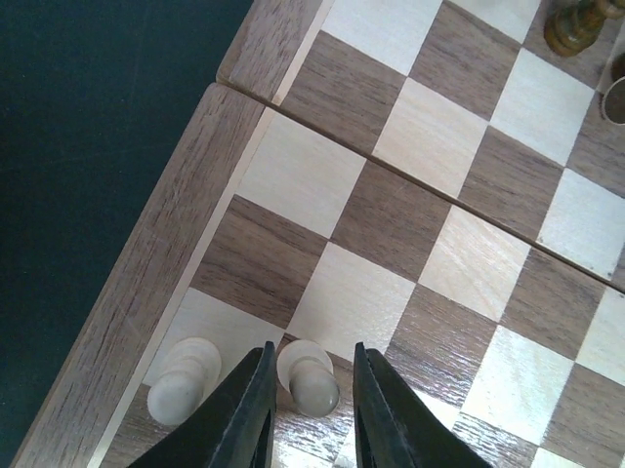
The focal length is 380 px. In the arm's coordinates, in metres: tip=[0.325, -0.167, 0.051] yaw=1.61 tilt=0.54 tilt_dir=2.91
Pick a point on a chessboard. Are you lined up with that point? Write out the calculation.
Chessboard: pixel (413, 223)
Where the gripper would land: (316, 368)
Offset right in the picture ≈ 0.033 m
Offset up in the picture ≈ 0.039 m
Picture right, in the arm's axes = (cos(yaw), sin(yaw)) = (cos(1.61), sin(1.61)) = (-0.039, 0.999)
Picture up, in the arm's axes = (-sin(yaw), cos(yaw)) = (-0.999, -0.039)
Move = offset right × picture right + offset up × picture up = 0.033 × (-0.039, 0.999) + 0.039 × (-0.999, -0.039) = (-0.040, 0.031) m
Target = tip + move = (0.325, -0.167) + (-0.040, 0.031) = (0.285, -0.136) m
Distance to move = √((-0.040)² + 0.031²) = 0.051 m
Lined up (within 0.02 m)? 0.051 ≥ 0.02, so no
